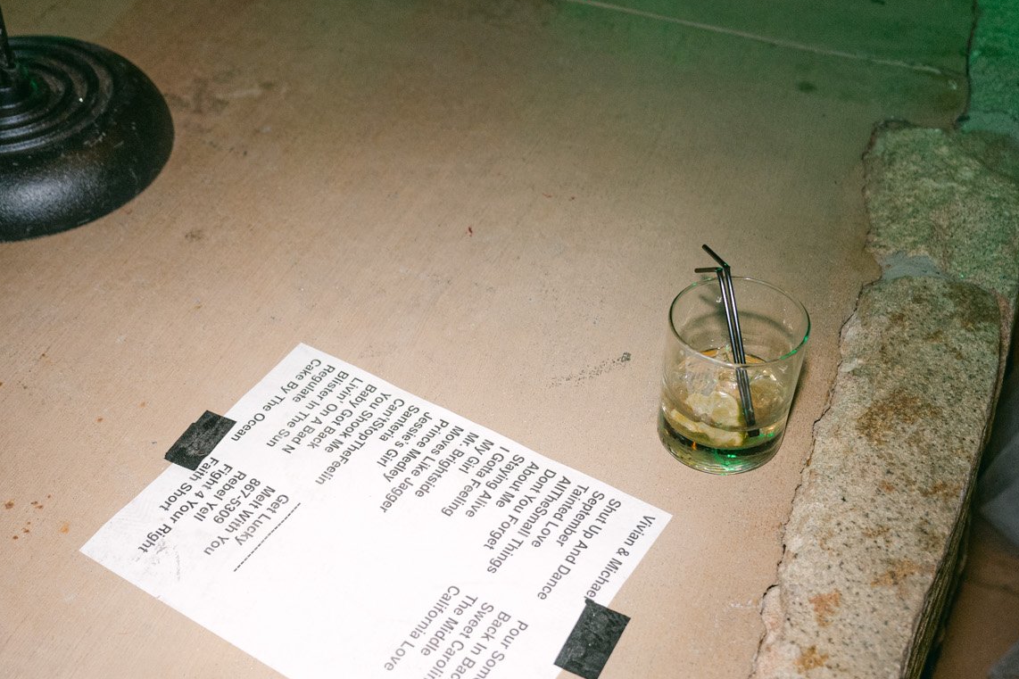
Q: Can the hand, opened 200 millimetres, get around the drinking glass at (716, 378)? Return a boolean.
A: True
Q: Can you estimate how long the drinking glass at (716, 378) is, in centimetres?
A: It measures roughly 12 centimetres.
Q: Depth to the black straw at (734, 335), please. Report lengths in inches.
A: The camera is 26 inches from the black straw at (734, 335).
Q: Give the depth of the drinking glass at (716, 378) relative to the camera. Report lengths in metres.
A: Looks like 0.69 metres.
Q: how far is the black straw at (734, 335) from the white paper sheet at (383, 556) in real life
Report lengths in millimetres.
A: It's about 229 millimetres.
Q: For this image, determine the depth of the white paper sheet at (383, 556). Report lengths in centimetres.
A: Looks like 67 centimetres.
